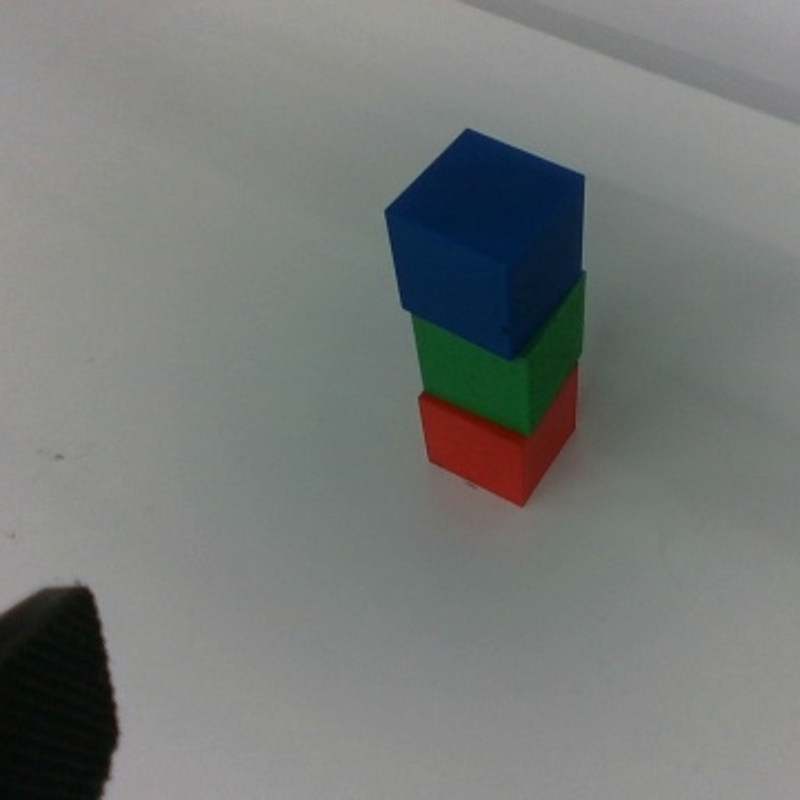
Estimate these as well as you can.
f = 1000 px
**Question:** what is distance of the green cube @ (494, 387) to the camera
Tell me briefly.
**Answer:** Depth: 38.9 centimeters.

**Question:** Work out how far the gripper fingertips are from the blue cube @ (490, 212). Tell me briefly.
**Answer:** Looks like 24.0 centimeters.

